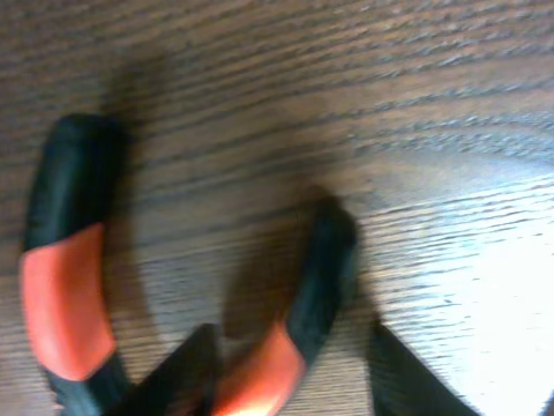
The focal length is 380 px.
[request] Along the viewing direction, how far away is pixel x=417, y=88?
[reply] 75mm
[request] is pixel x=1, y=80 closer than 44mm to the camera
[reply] No
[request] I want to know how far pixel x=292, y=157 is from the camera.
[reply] 83mm
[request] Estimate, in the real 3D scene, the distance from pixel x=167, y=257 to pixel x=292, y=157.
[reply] 42mm
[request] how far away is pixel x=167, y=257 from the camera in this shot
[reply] 97mm
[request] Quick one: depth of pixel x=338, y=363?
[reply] 100mm
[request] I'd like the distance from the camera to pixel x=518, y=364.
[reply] 92mm
